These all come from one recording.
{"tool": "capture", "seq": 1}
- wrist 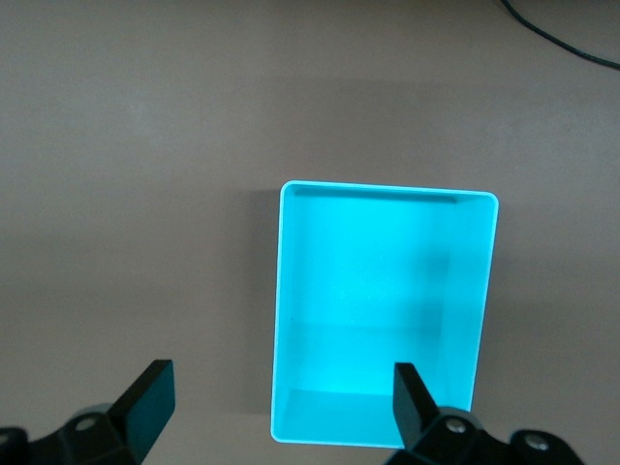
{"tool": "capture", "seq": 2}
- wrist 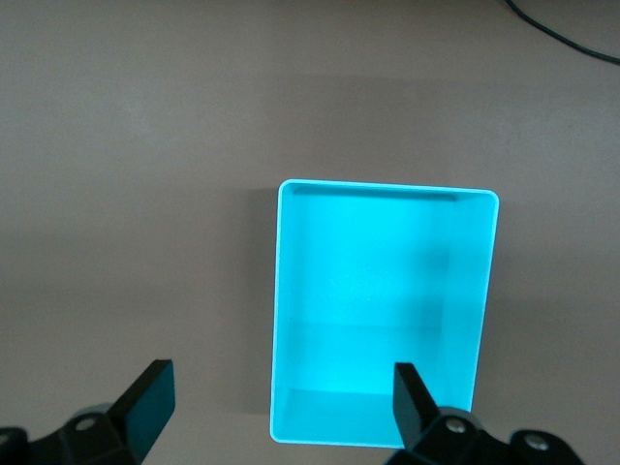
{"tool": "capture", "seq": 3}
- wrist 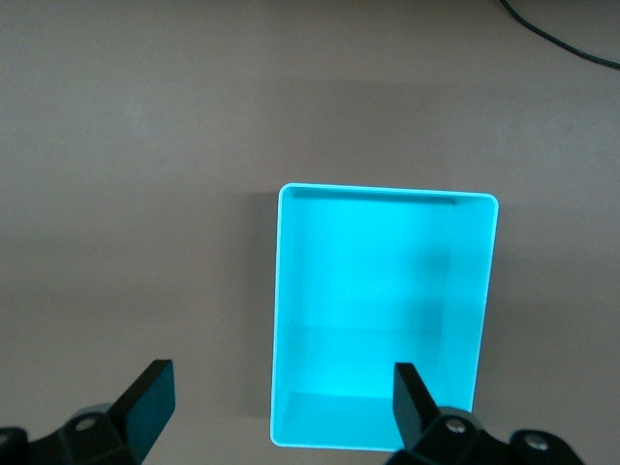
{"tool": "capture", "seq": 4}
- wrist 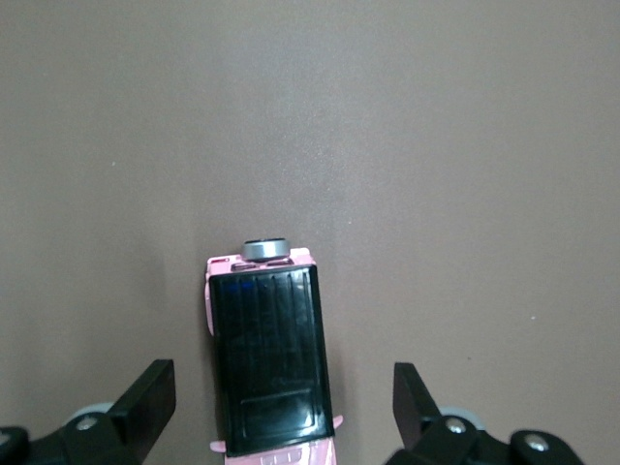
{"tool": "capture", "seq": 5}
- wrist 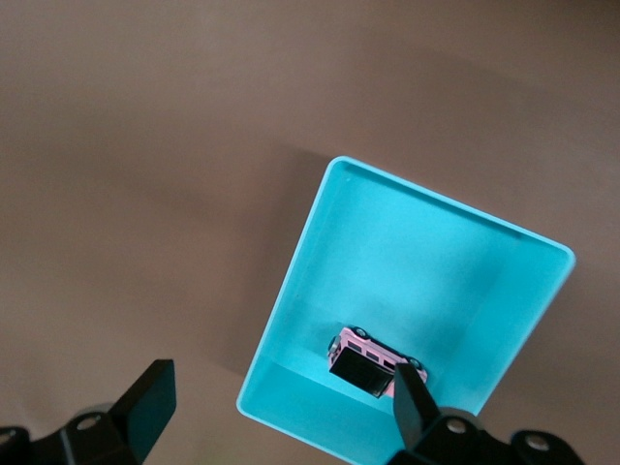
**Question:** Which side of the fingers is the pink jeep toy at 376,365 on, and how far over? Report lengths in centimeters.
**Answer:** right by 9.0 cm

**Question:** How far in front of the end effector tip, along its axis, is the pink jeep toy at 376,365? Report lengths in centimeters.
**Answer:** roughly 26.8 cm

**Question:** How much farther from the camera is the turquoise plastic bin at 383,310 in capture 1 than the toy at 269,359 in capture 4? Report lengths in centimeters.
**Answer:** 37.4 cm

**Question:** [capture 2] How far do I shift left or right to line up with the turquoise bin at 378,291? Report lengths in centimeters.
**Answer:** right by 10.6 cm

